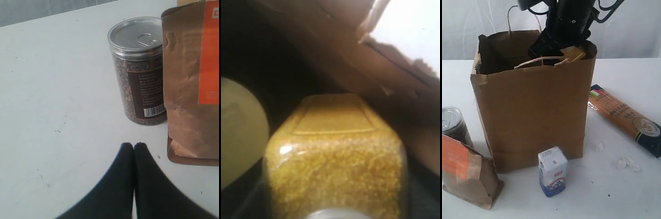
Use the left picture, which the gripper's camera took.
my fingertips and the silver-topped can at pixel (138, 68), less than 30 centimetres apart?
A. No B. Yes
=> B
